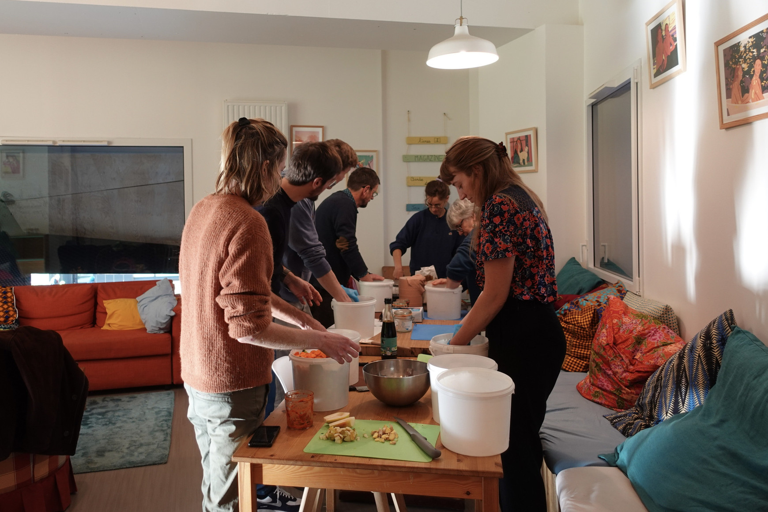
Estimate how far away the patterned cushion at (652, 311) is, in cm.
277.5
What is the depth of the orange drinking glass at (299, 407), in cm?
149.9
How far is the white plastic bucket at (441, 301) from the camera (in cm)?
293.9
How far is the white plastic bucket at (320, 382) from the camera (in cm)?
161.6
